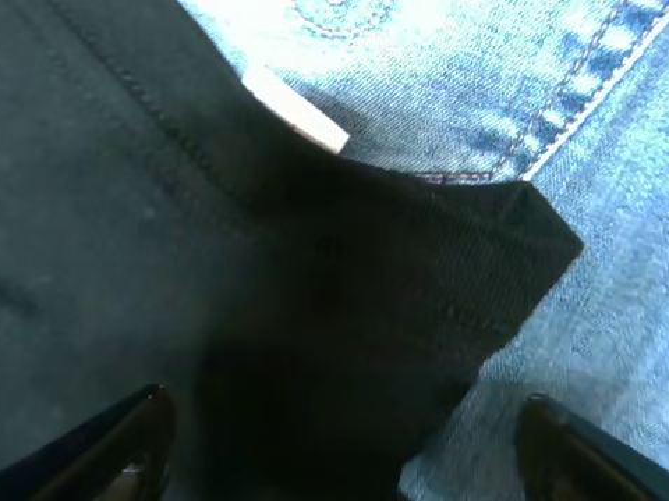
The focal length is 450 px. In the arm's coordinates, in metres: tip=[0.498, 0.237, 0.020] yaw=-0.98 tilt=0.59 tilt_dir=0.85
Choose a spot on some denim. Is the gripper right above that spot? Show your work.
Denim: at (655, 340)
Spot straight below the gripper: (347, 405)
Offset right in the image ≈ 0.065 m
Offset up in the image ≈ 0.016 m
Image right, in the arm's axes = (cos(yaw), sin(yaw)) = (cos(-0.98), sin(-0.98)) = (0.557, -0.830)
Image up, in the arm's axes = (-sin(yaw), cos(yaw)) = (0.830, 0.557)
Move = offset right × image right + offset up × image up = 0.065 × (0.557, -0.830) + 0.016 × (0.830, 0.557) = (0.049, -0.045) m
Goal = tip + move = (0.498, 0.237) + (0.049, -0.045) = (0.547, 0.192) m
Distance to move = √(0.049² + (-0.045)²) = 0.067 m
Lined up (within 0.02 m)? 0.067 ≥ 0.02, so no
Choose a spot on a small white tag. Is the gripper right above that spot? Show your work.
Small white tag: at (301, 116)
Spot straight below the gripper: (347, 405)
Offset right in the image ≈ -0.010 m
Offset up in the image ≈ 0.063 m
Image right, in the arm's axes = (cos(yaw), sin(yaw)) = (cos(-0.98), sin(-0.98)) = (0.557, -0.830)
Image up, in the arm's axes = (-sin(yaw), cos(yaw)) = (0.830, 0.557)
Move = offset right × image right + offset up × image up = -0.010 × (0.557, -0.830) + 0.063 × (0.830, 0.557) = (0.047, 0.043) m
Goal = tip + move = (0.498, 0.237) + (0.047, 0.043) = (0.545, 0.280) m
Distance to move = √(0.047² + 0.043²) = 0.064 m
Lined up (within 0.02 m)? 0.064 ≥ 0.02, so no
